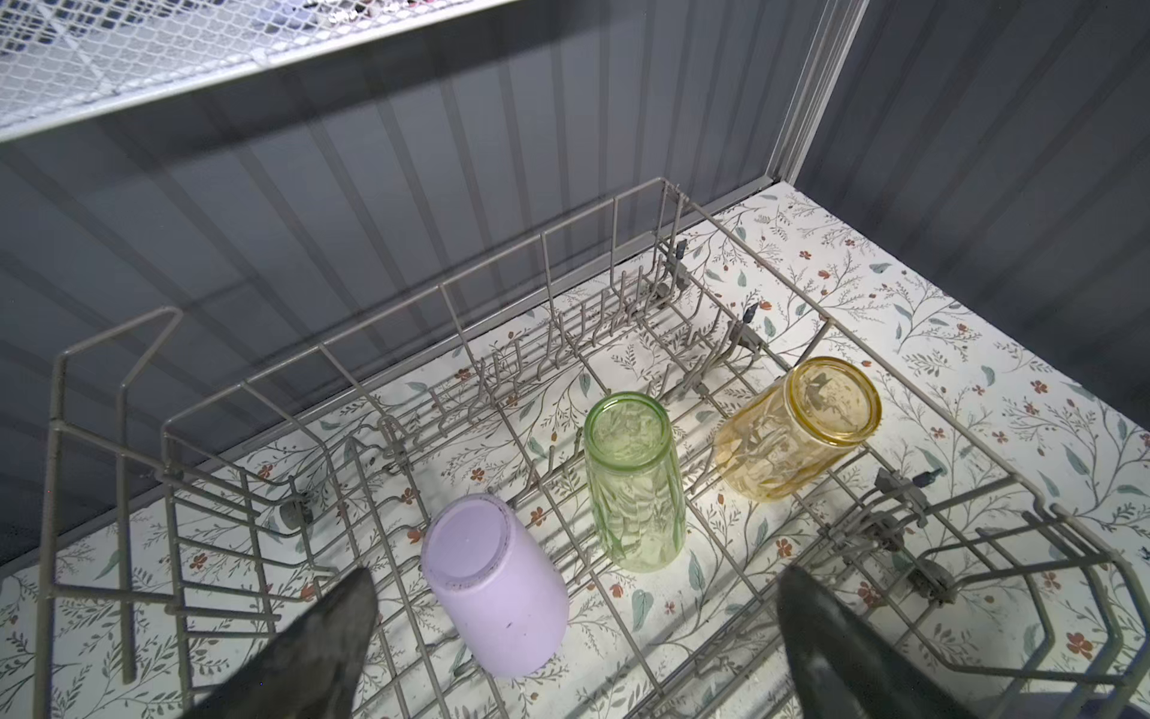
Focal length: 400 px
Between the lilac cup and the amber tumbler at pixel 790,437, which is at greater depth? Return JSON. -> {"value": "amber tumbler"}
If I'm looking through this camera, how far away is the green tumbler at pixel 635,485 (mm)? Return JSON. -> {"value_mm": 264}
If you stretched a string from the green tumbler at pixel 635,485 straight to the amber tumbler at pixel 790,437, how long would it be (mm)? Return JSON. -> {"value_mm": 115}
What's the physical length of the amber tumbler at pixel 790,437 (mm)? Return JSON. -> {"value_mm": 141}
